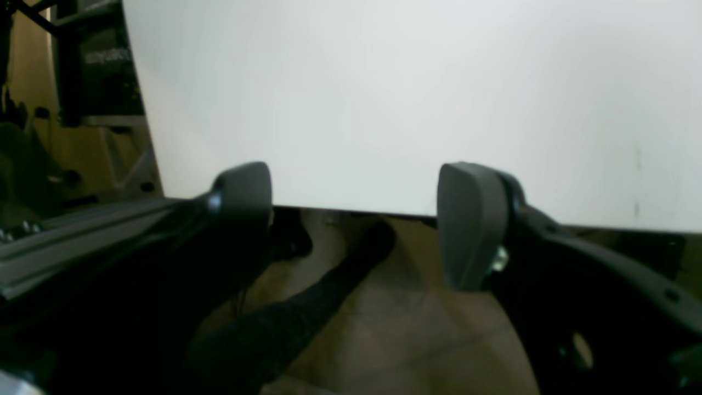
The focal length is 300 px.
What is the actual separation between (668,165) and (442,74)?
10.8 centimetres

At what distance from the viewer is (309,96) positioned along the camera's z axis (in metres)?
0.205

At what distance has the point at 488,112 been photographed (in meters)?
0.155

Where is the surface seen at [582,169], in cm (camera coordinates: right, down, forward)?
(10.7, -1.5, 14.0)

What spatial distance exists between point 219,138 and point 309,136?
94 mm

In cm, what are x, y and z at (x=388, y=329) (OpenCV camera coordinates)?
(10.7, 43.5, 100.7)

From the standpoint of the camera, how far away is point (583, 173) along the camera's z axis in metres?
0.140

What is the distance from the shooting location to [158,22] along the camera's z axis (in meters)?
0.251

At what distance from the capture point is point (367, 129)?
0.189 m

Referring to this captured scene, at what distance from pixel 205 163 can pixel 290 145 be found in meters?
0.100

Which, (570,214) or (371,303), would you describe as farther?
(371,303)

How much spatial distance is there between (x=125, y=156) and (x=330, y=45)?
4.439 feet

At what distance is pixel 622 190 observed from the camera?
0.134m

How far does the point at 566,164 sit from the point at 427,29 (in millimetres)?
99

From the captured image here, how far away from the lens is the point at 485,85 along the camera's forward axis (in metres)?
0.153

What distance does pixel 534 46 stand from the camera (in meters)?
0.139

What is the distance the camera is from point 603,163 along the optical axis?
0.136m

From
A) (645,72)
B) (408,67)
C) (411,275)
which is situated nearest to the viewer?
(645,72)

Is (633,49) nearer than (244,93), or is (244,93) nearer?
(633,49)

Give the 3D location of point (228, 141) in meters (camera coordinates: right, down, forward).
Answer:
(-0.108, -0.050, 0.251)

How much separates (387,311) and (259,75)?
3.018ft

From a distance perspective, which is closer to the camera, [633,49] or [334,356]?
[633,49]

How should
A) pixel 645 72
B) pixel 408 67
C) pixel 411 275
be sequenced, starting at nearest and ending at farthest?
pixel 645 72 < pixel 408 67 < pixel 411 275
